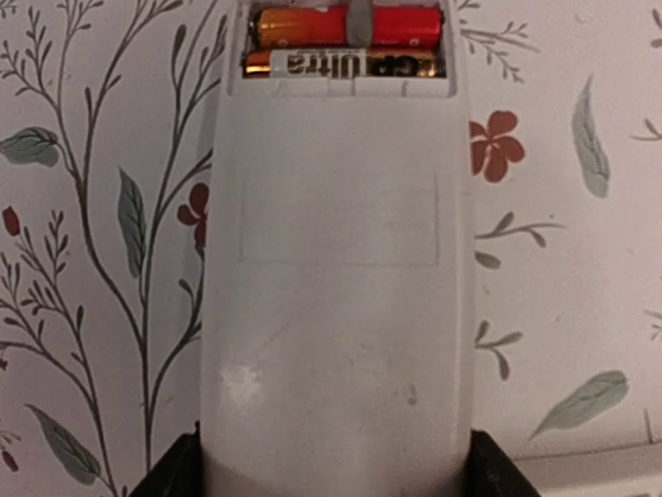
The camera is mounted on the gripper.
Question: How far does the camera sit from point [249, 245] in metres? Answer in JSON.
Answer: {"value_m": 0.088}

Question: Straight-line distance, point [192, 113] to point [397, 144] in metres? Answer in JSON.
Answer: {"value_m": 0.059}

Question: Estimate how far from the lens point [192, 113] is. Measure in metres. Answer in JSON.
Answer: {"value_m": 0.118}

Question: i need the depth for point [443, 434]
Measure in metres. Answer in JSON.
Answer: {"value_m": 0.083}

Question: Report the depth value at point [252, 55]. Measure in metres. Answer in JSON.
Answer: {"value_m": 0.095}

